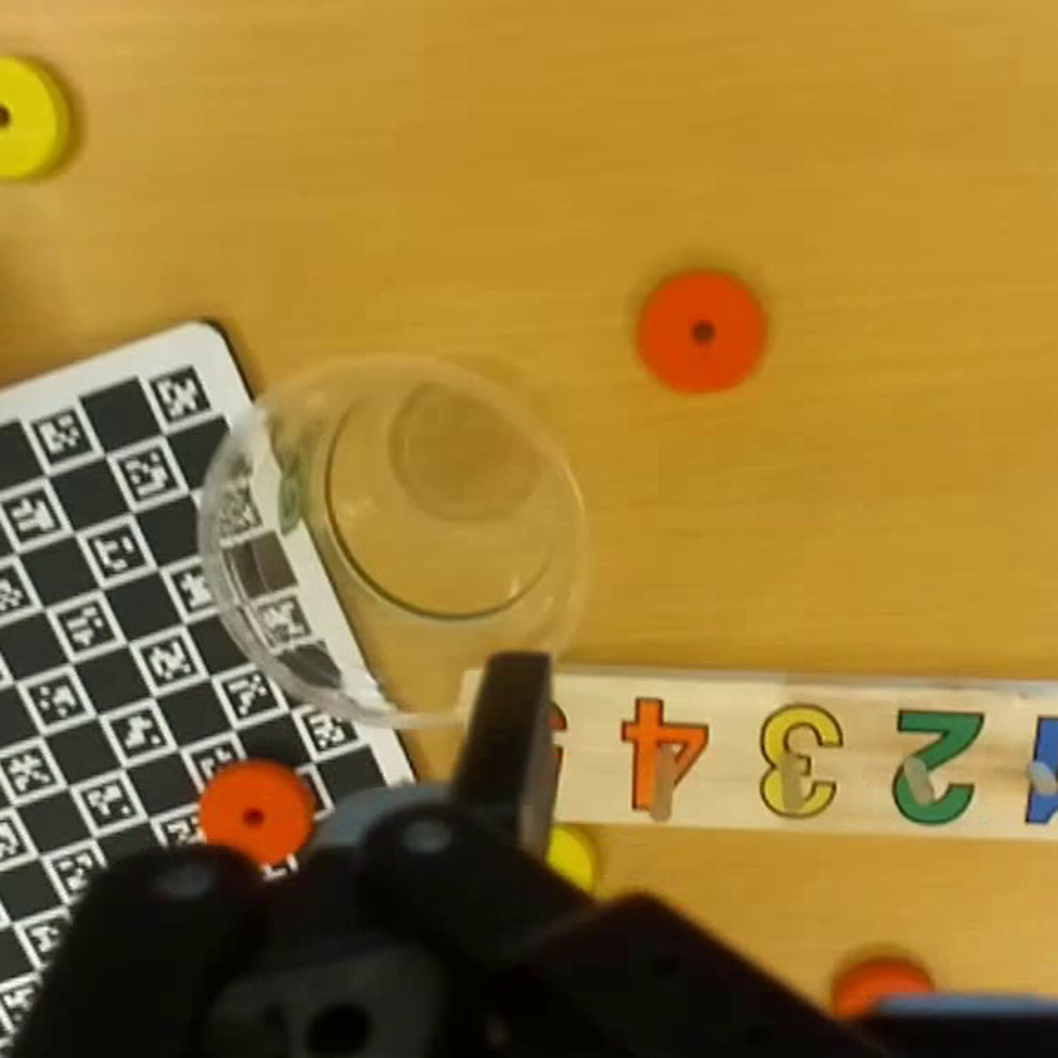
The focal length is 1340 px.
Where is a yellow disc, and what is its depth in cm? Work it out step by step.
Location: (4, 110)
Endpoints: (5, 57), (5, 179)
Apparent size = 179 − 57 = 122 px
Actual size ≈ 3.5 cm
Distance from the camera = focal length × actual size ÷ apparent size = 1340 × 3.5 ÷ 122 = 38.4 cm
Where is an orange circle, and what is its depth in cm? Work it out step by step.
Location: (702, 315)
Endpoints: (638, 331), (764, 331)
Apparent size = 764 − 638 = 126 px
Actual size ≈ 3.8 cm
Distance from the camera = focal length × actual size ÷ apparent size = 1340 × 3.8 ÷ 126 = 40.4 cm
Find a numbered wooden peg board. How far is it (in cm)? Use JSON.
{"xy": [792, 750], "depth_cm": 44.2}
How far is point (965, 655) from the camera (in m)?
0.444
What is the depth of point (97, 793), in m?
0.451
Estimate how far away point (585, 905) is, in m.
0.099
